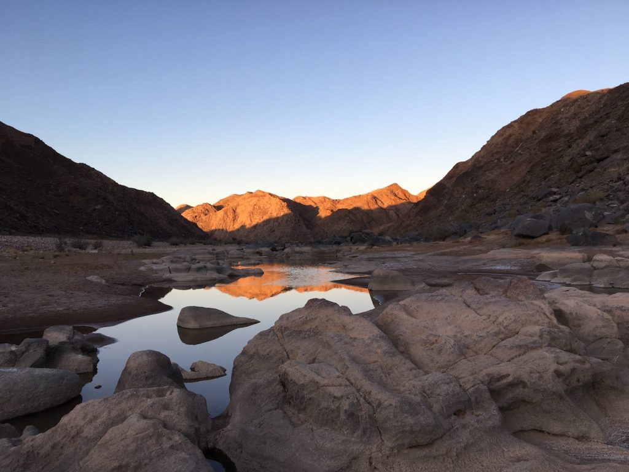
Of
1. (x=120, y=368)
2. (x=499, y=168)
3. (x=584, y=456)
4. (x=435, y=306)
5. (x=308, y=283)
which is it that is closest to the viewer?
(x=584, y=456)

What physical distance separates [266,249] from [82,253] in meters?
14.5

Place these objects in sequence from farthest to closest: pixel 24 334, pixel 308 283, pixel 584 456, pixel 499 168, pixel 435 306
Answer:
pixel 499 168
pixel 308 283
pixel 24 334
pixel 435 306
pixel 584 456

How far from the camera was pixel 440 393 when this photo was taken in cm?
372

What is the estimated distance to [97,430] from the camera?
136 inches

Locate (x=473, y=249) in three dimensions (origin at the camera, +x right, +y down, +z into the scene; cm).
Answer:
(822, 72, 2353)

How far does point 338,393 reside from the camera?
3723 millimetres

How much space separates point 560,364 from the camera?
4.16 meters

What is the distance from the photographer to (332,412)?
370 cm

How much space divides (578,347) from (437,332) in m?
1.39

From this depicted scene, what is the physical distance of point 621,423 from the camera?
416 centimetres

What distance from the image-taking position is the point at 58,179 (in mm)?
53125

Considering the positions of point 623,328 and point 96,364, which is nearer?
point 623,328

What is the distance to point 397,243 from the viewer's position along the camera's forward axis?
3938cm

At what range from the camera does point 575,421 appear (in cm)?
397

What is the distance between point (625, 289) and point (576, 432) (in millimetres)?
9754

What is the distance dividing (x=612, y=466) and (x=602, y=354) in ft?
6.48

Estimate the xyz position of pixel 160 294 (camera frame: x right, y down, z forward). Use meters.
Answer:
(-4.86, 1.83, 14.30)

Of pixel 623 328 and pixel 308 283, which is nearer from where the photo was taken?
pixel 623 328

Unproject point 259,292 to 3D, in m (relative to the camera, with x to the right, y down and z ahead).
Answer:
(-1.79, 1.83, 14.80)

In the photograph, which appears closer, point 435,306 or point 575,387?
point 575,387

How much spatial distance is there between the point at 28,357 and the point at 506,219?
2971 cm

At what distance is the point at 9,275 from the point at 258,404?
515 inches
